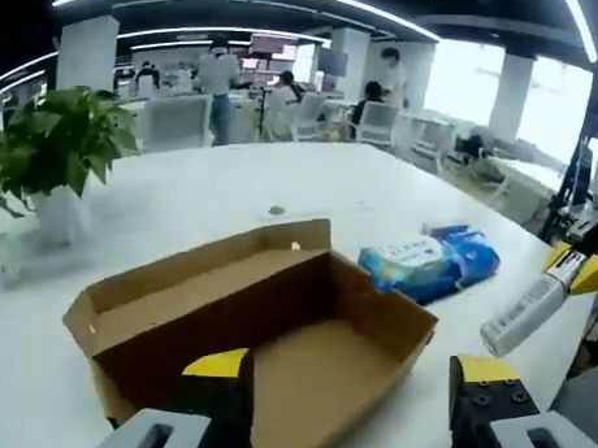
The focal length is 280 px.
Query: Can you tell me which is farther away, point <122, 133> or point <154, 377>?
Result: point <122, 133>
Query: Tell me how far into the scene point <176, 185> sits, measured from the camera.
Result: 0.678 m
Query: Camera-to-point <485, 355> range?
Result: 0.279 m
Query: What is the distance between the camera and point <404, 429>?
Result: 0.206 m
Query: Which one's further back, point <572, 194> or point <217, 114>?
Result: point <217, 114>
